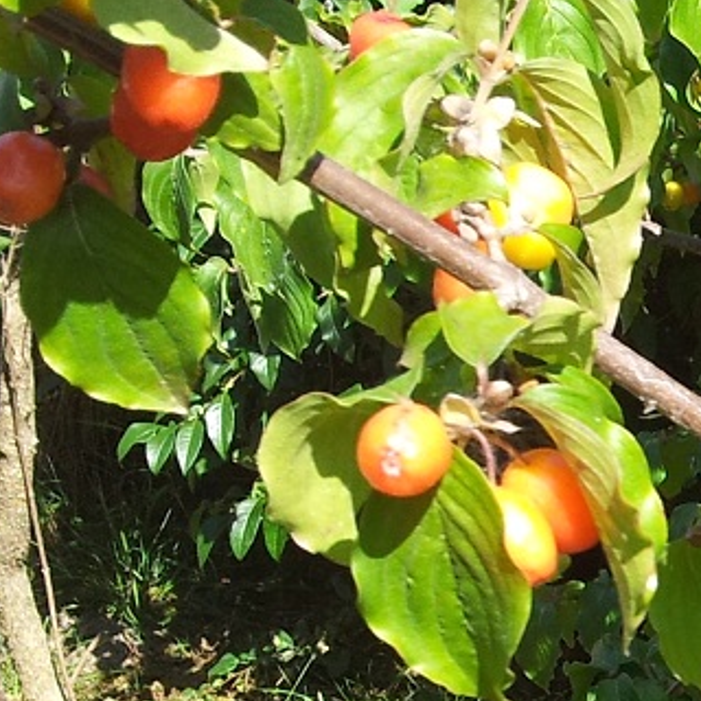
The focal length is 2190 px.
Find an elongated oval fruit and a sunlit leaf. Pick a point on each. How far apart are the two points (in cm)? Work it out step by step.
Elongated oval fruit: pixel (404, 450), depth ≈ 32.0 cm
Sunlit leaf: pixel (443, 583), depth ≈ 33.8 cm
Offset across the image ≈ 2.3 cm
Depth offset = 33.8 - 32.0 = 1.8 cm
Distance = sqrt(offset across the image^2 + depth offset^2) = sqrt(2.3^2 + 1.8^2) = 2.9 cm
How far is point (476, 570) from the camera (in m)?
0.336
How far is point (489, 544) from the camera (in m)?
0.332
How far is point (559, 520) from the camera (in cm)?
34.3
